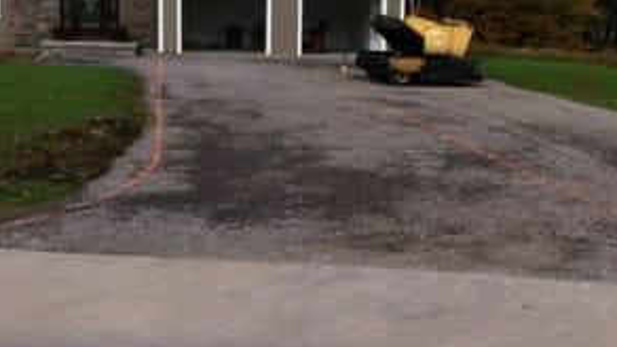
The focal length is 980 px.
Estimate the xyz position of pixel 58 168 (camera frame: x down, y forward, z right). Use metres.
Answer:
(-0.05, 9.49, -2.38)

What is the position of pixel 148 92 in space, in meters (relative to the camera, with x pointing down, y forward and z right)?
(-1.43, 17.26, -2.79)

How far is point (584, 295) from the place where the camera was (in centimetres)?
534

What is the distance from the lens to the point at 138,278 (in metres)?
5.66

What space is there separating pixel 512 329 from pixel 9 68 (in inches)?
662

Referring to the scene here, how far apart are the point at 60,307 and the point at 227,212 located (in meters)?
2.94

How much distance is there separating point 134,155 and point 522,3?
2979 centimetres

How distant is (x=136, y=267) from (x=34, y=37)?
873 inches

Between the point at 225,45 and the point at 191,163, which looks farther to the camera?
the point at 225,45

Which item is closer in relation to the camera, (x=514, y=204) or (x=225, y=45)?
(x=514, y=204)

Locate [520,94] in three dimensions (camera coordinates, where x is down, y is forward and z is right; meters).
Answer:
(-1.57, 19.18, 4.21)

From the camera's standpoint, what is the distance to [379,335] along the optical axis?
15.2ft

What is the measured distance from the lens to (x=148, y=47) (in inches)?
1068

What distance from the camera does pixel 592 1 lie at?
37997 millimetres

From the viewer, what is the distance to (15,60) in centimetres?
2275

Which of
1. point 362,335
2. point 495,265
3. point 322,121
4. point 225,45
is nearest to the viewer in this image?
point 362,335

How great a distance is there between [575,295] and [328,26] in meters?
27.1

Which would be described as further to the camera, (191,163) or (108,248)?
(191,163)

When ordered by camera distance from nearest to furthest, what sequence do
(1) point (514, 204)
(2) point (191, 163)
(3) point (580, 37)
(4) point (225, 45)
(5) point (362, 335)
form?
(5) point (362, 335)
(1) point (514, 204)
(2) point (191, 163)
(4) point (225, 45)
(3) point (580, 37)

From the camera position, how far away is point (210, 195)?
8646mm

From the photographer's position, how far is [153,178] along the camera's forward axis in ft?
30.9

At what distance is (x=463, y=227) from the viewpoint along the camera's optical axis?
744 cm

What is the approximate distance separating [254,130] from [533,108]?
5.64m
